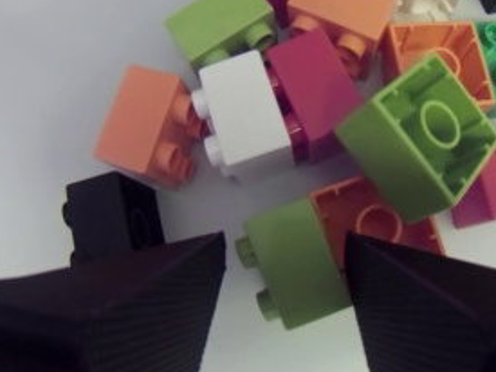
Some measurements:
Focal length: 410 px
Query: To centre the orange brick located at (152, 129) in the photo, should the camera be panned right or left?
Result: left
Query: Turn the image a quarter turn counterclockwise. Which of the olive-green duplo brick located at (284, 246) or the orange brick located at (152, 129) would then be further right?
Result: the olive-green duplo brick
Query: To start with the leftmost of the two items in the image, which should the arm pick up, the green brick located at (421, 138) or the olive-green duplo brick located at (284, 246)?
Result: the olive-green duplo brick
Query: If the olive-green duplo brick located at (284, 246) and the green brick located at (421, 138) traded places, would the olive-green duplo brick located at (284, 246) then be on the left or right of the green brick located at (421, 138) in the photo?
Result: right
